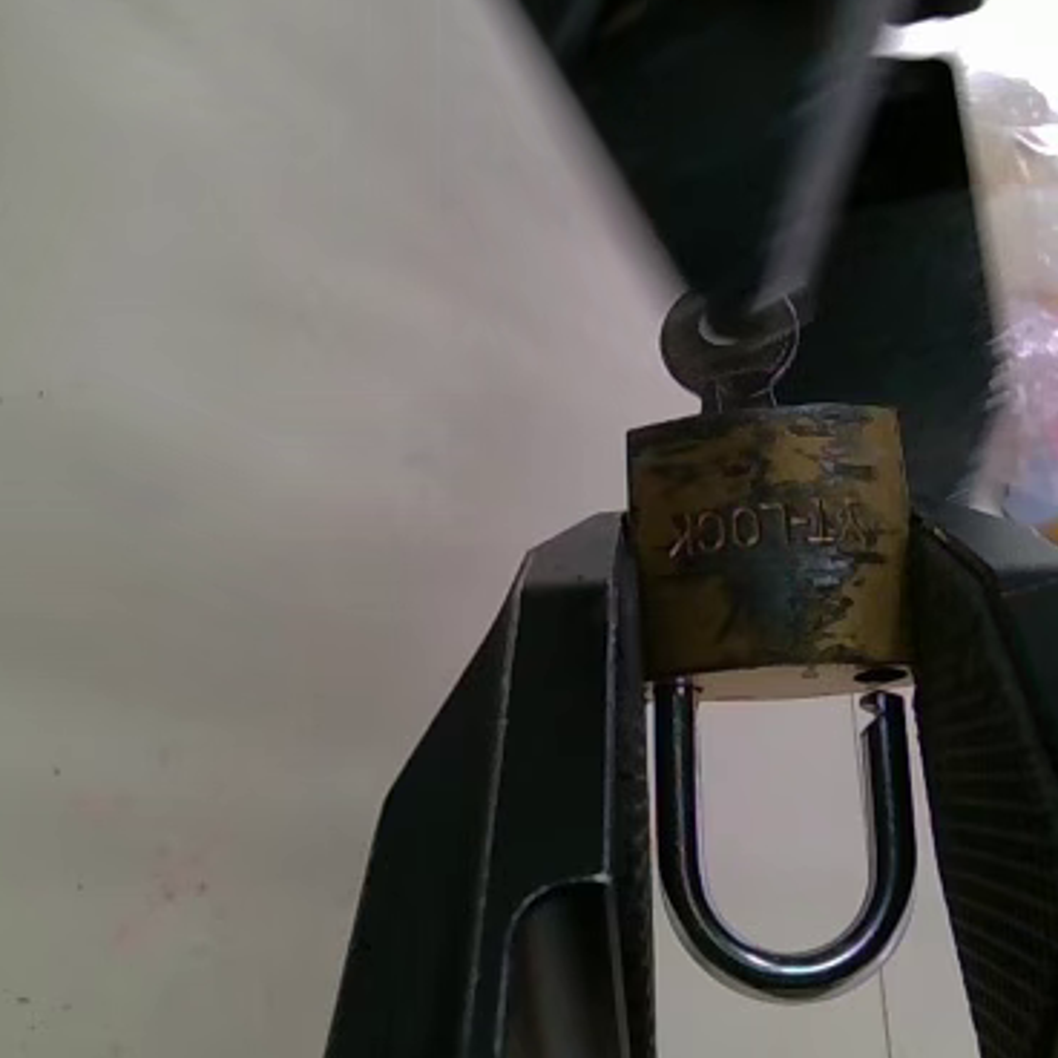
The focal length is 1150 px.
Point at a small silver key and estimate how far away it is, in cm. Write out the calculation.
Location: (734, 352)
Opposite edges: (662, 352), (794, 356)
Size in pixels = √((794 − 662)² + (356 − 352)²) = 132 px
True size ≈ 1.2 cm
Distance from the camera = focal length × true size / size in pixels = 1150 × 1.2 / 132 = 10.5 cm
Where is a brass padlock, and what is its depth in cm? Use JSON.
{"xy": [763, 544], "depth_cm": 9.0}
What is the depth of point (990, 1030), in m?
0.073
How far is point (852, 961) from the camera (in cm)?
8.6
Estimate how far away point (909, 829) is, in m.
0.090
